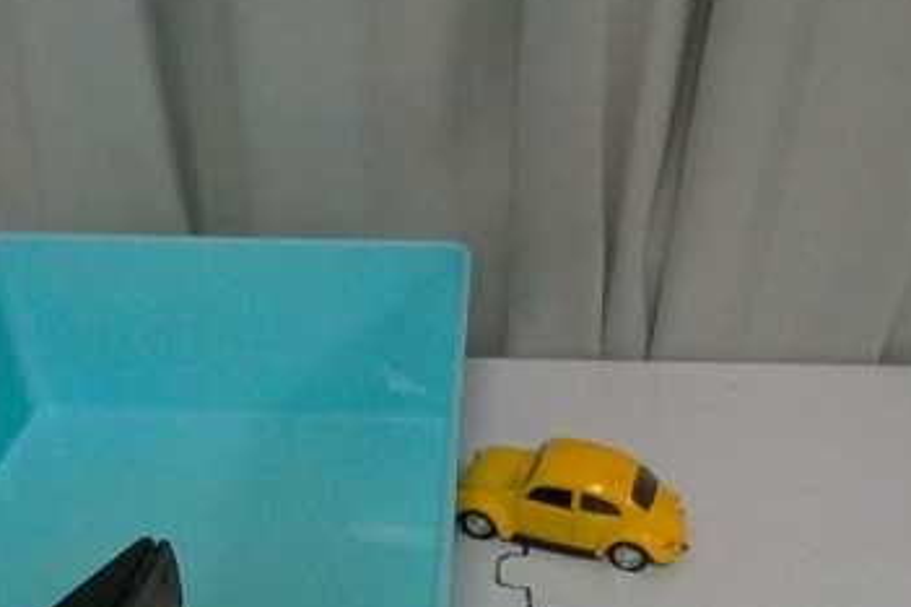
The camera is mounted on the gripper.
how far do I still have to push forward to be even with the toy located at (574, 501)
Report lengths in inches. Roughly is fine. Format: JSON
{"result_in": 11}
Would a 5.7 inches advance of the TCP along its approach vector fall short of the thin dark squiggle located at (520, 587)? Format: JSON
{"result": true}
